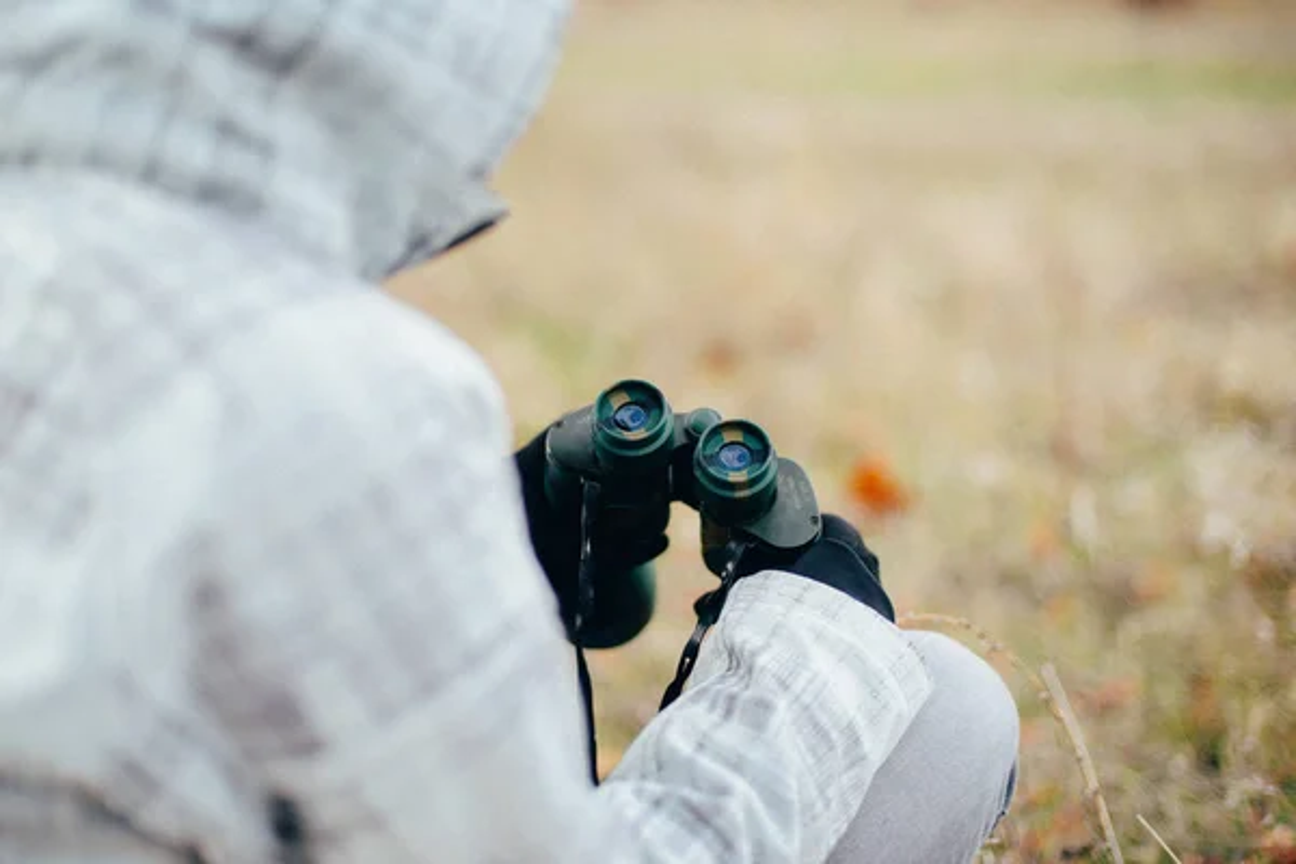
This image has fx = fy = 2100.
Does a 0.08 m opening suffice to grasp the binoculars located at x=644, y=487 across its width?
1. Yes
2. No
Answer: 2
From the camera, how far is the binoculars located at x=644, y=487?
1. 6.04 m
2. 2.89 m
3. 12.60 m
4. 1.39 m
Answer: 4
